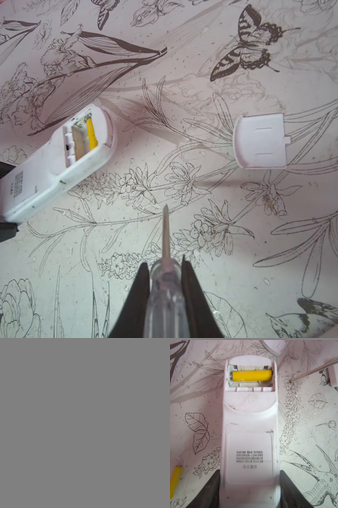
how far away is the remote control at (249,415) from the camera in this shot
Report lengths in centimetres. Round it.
9 centimetres.

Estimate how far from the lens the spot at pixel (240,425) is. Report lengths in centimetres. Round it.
9 centimetres.

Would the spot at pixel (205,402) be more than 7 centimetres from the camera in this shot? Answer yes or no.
Yes.

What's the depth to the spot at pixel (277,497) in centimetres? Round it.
8 centimetres.

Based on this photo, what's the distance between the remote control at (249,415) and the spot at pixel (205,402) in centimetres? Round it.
11 centimetres.

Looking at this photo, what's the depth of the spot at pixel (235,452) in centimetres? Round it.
9 centimetres.

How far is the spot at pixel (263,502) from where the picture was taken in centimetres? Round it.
8 centimetres.

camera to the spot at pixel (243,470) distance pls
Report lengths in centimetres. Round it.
8 centimetres.

